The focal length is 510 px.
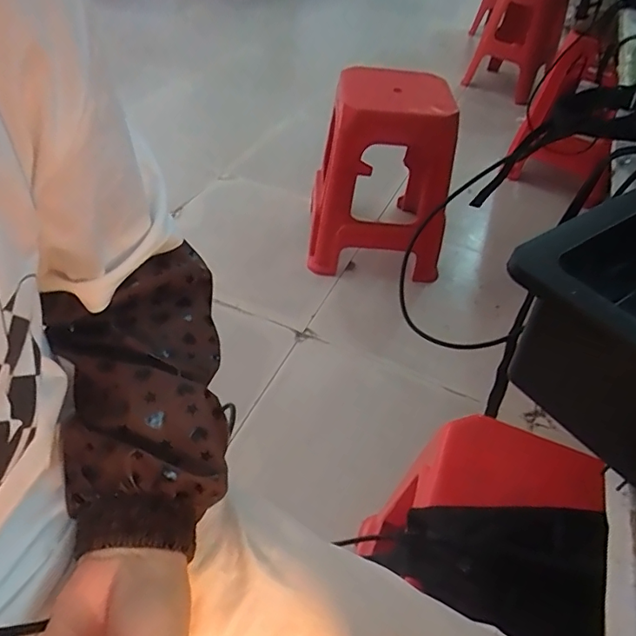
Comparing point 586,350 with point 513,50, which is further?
point 513,50

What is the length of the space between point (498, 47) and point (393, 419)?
6.215ft

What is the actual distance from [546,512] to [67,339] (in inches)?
17.53

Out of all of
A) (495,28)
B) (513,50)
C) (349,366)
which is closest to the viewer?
(349,366)

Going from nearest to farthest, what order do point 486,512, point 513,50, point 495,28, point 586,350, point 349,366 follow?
point 586,350 < point 486,512 < point 349,366 < point 513,50 < point 495,28

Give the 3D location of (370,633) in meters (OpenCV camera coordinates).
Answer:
(0.030, 0.179, 0.289)

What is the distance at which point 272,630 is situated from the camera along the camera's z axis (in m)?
0.290

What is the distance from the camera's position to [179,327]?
348mm

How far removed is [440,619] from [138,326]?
0.262 m

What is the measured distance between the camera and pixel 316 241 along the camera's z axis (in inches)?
57.18

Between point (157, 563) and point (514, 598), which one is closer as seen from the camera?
point (157, 563)

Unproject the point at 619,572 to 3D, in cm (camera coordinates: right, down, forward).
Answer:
(14.7, 12.3, 24.8)

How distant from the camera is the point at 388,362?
4.103 ft

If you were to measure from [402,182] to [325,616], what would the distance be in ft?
4.750

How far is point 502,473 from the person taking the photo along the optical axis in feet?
1.972

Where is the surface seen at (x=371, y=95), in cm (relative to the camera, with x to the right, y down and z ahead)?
(13.2, -55.0, 126.1)

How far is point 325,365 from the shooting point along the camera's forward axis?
126.9cm

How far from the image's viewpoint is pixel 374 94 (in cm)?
126.1

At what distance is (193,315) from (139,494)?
0.127 m

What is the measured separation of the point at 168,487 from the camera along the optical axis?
0.275 meters

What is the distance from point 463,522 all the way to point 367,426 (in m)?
0.711

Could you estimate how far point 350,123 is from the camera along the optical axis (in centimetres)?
122.7

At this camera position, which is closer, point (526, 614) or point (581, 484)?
point (526, 614)
